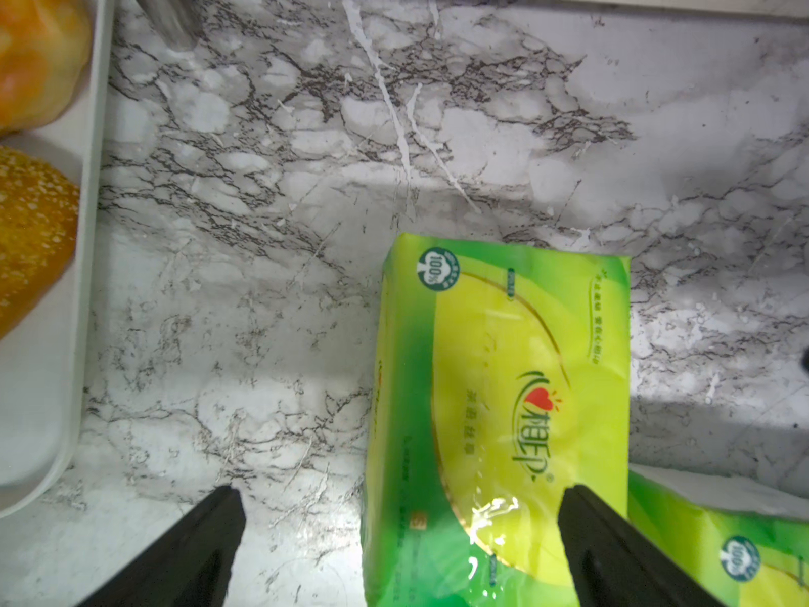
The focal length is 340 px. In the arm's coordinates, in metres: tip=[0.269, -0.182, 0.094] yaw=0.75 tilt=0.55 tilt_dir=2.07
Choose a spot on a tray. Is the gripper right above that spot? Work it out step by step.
Tray: at (2, 422)
Spot straight below the gripper: (388, 481)
Offset right in the image ≈ -0.168 m
Offset up in the image ≈ 0.006 m
Image right, in the arm's axes = (cos(yaw), sin(yaw)) = (cos(0.75), sin(0.75)) = (0.732, 0.682)
Image up, in the arm's axes = (-sin(yaw), cos(yaw)) = (-0.682, 0.732)
Move = offset right * image right + offset up * image up = -0.168 * (0.732, 0.682) + 0.006 * (-0.682, 0.732) = (-0.127, -0.110) m
Target = tip + move = (0.269, -0.182) + (-0.127, -0.110) = (0.142, -0.292) m
Length of the move = sqrt((-0.127)^2 + (-0.110)^2) = 0.168 m
Lined up (within 0.02 m)? 0.168 >= 0.02, so no
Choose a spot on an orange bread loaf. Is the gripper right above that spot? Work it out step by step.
Orange bread loaf: at (15, 220)
Spot straight below the gripper: (388, 481)
Offset right in the image ≈ -0.145 m
Offset up in the image ≈ 0.087 m
Image right, in the arm's axes = (cos(yaw), sin(yaw)) = (cos(0.75), sin(0.75)) = (0.732, 0.682)
Image up, in the arm's axes = (-sin(yaw), cos(yaw)) = (-0.682, 0.732)
Move = offset right * image right + offset up * image up = -0.145 * (0.732, 0.682) + 0.087 * (-0.682, 0.732) = (-0.165, -0.035) m
Target = tip + move = (0.269, -0.182) + (-0.165, -0.035) = (0.104, -0.217) m
Length of the move = sqrt((-0.165)^2 + (-0.035)^2) = 0.169 m
Lined up (within 0.02 m)? 0.169 >= 0.02, so no
